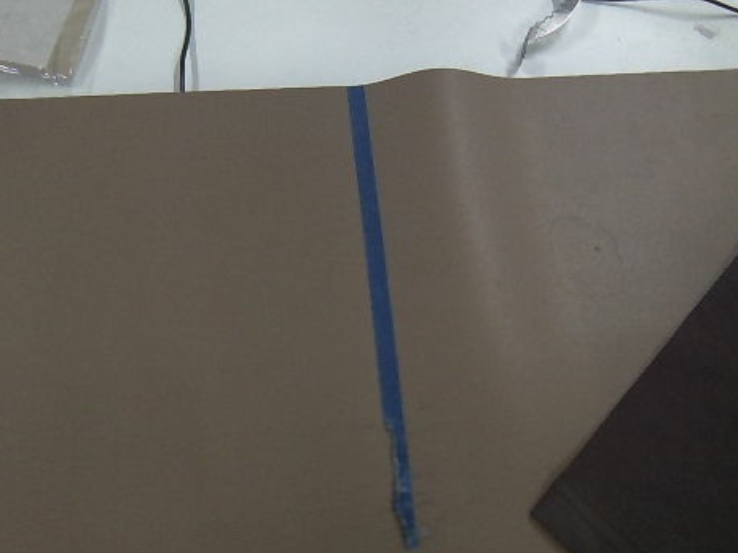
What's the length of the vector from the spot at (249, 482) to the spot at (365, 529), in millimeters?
roughly 57 millimeters
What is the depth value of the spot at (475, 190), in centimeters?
roughly 40.9 centimeters
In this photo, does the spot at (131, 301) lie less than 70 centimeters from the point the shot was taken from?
yes
